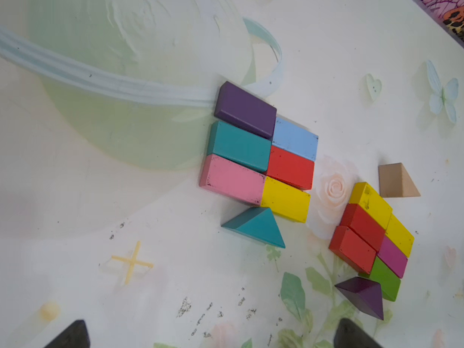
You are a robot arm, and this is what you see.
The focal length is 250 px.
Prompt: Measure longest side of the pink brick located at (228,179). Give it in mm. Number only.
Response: 62

